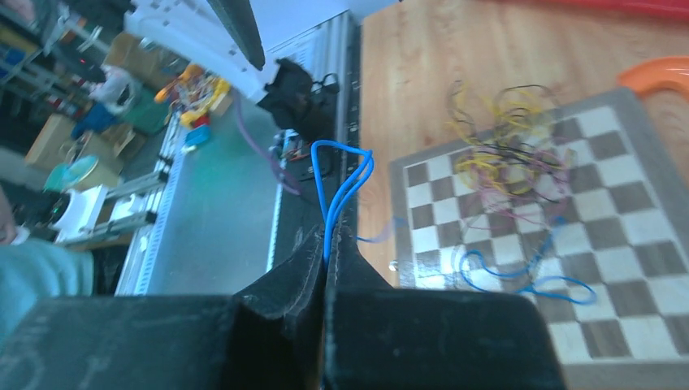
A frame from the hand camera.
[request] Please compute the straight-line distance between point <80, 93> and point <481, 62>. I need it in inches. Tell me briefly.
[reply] From point <80, 93> to point <481, 62> it is 198.5 inches.
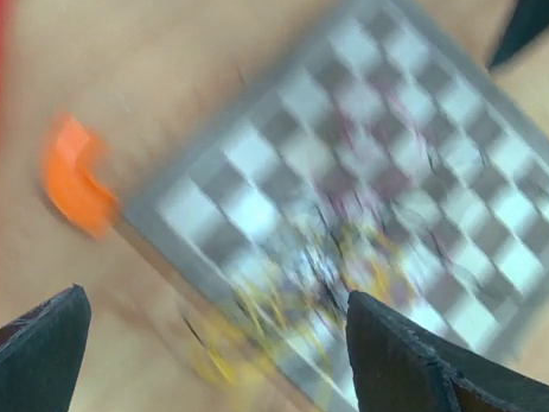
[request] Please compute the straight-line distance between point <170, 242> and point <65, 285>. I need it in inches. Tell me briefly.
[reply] From point <170, 242> to point <65, 285> it is 3.2 inches.
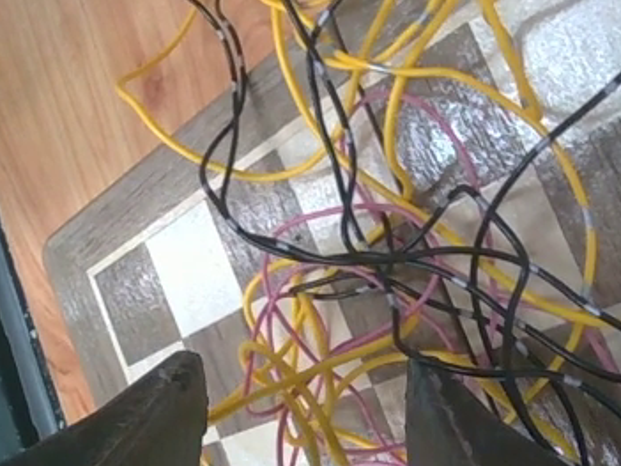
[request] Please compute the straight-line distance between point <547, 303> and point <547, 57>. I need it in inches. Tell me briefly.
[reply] From point <547, 303> to point <547, 57> it is 1.8 inches.
